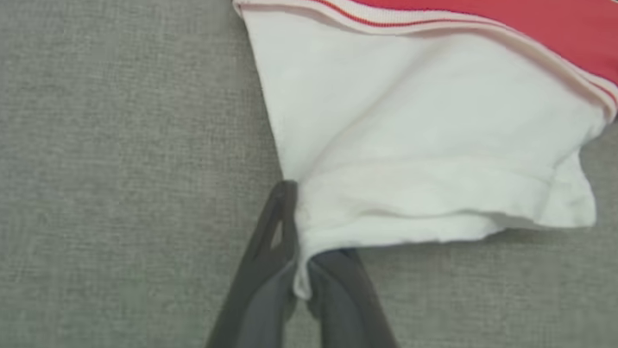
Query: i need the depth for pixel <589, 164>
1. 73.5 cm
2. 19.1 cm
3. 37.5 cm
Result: 2
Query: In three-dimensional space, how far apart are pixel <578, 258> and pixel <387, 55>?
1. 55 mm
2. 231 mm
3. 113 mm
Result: 3
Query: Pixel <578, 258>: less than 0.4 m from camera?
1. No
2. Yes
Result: 2
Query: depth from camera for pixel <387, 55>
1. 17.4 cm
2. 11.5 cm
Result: 1
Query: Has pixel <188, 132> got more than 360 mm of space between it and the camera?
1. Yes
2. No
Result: 2
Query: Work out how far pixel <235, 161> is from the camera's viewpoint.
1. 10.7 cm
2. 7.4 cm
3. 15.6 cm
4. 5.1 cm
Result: 3
